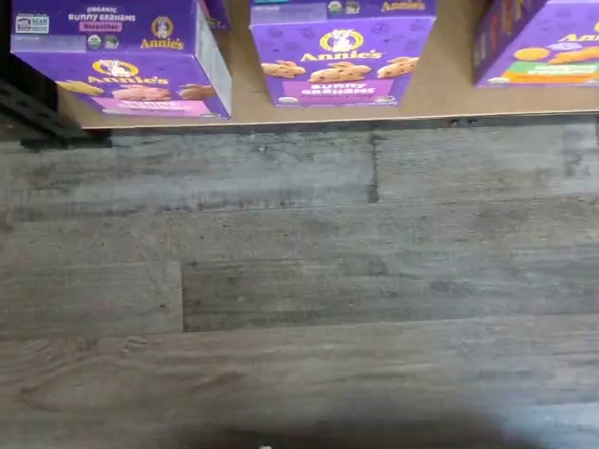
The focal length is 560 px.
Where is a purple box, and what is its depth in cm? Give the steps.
Pixel: (346, 51)
Opposite edges: (258, 53), (421, 53)
Apparent size = 421 - 258 = 163 px
True size ≈ 13.7 cm
Distance = focal length · true size / apparent size = 560 · 13.7 / 163 = 47.1 cm
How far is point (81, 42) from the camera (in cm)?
41.9
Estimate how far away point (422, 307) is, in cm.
66.1
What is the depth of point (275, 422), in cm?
65.5
